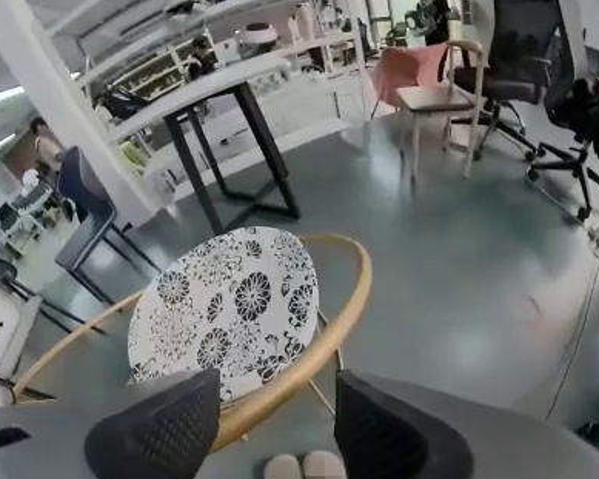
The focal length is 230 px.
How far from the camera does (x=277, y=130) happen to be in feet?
8.924

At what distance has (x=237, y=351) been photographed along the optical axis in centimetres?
29.2

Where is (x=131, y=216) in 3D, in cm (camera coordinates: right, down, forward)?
(-130.7, -20.2, 156.8)

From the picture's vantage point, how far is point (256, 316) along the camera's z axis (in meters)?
0.336

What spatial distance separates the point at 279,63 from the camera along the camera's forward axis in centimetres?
64.8

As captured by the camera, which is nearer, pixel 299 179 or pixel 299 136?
pixel 299 179

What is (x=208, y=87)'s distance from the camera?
0.719 metres

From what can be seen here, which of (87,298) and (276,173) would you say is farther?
(87,298)

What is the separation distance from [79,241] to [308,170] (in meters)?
1.422

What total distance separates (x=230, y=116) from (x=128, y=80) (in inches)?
202.24

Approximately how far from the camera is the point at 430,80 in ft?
5.980

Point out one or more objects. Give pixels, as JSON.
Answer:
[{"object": "table", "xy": [231, 140]}]

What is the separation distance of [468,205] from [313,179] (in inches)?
34.18

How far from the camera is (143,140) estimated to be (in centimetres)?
181.8

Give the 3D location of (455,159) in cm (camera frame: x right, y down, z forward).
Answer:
(94.9, -49.6, 127.6)

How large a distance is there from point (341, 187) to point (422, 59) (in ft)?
4.917

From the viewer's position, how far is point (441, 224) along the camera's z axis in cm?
98.5

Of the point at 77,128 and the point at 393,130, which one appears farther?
the point at 393,130
